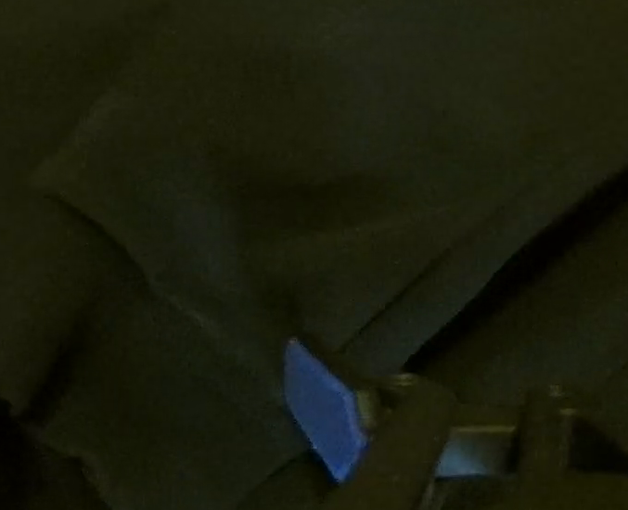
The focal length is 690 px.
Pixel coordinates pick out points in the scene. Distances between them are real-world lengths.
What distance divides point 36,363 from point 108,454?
29 millimetres

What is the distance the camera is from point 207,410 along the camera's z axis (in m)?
0.164

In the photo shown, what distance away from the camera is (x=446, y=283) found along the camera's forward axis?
0.561 ft

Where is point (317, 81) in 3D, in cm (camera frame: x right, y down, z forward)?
(0.2, -4.8, 19.0)

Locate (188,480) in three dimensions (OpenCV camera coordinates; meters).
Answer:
(-0.028, 0.054, 0.157)

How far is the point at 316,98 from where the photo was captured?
0.188 metres

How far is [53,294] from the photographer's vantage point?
168 millimetres

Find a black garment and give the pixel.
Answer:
[288,36]

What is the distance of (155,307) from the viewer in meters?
0.170

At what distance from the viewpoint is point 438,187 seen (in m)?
0.182

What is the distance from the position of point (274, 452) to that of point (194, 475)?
0.020 meters

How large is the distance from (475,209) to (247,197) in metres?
0.060

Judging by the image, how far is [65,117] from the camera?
18.6cm

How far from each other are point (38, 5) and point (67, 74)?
0.030m

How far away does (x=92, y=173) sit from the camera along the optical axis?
0.178 m
